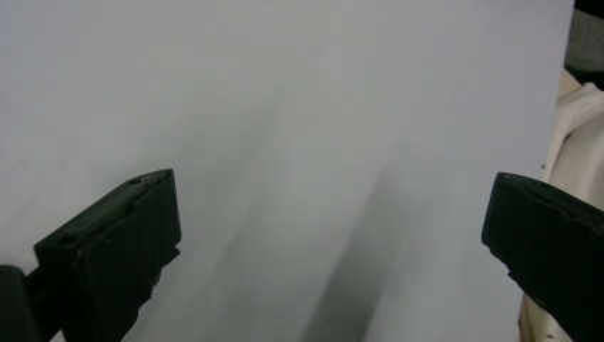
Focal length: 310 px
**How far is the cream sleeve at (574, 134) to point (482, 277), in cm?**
Estimated: 15.3 cm.

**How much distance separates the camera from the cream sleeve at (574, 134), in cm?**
About 21.5 cm.

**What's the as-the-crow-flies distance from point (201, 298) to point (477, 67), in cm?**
Just about 19.6 cm.

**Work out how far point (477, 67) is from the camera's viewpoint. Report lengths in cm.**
It's 18.6 cm away.

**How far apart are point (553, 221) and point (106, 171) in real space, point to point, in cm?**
I get 14.9 cm.

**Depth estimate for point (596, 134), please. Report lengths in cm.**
Approximately 20.9 cm.

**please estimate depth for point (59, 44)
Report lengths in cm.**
Around 14.5 cm.

